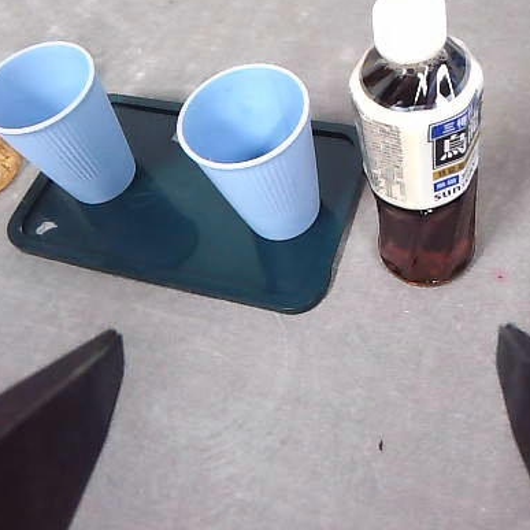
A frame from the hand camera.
Passing an item from the spot of the blue cup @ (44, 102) to the spot of the bottle @ (418, 81), which image direction does it move: left or right?
a) left
b) right
-> b
If the frame were rotated by one half-turn, where would the bottle @ (418, 81) sit relative to the blue cup, right or left?
a) right
b) left
-> b
